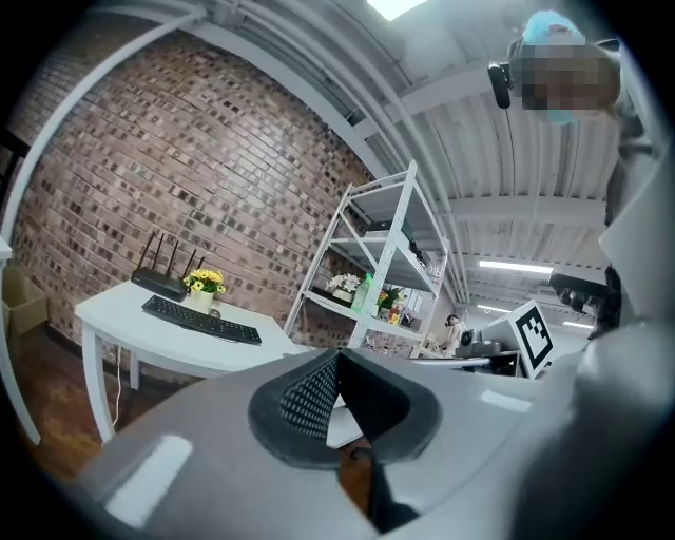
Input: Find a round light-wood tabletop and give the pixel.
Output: The camera can't see the round light-wood tabletop from here.
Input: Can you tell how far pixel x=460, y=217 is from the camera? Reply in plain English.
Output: I'd estimate 1830 millimeters.
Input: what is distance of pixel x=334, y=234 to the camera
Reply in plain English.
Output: I'd say 1304 millimeters.
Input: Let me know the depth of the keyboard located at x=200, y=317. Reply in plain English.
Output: I'd say 470 millimeters.
